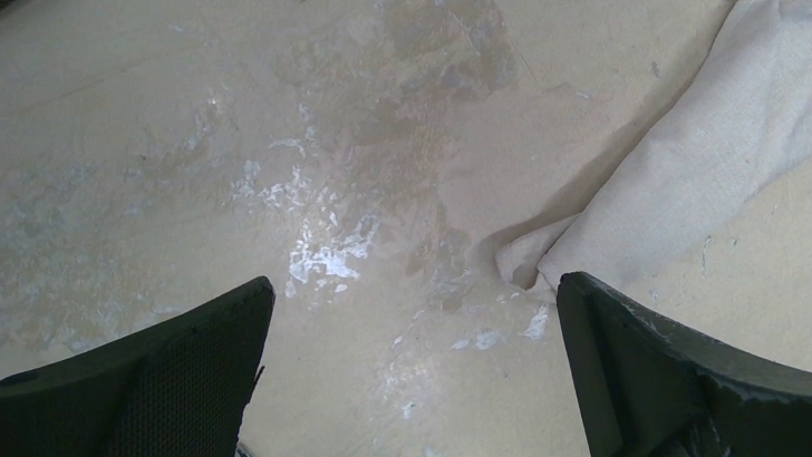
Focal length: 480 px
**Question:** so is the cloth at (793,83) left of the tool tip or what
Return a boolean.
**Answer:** False

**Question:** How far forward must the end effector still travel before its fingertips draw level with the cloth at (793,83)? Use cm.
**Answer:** Something like 17.2 centimeters.

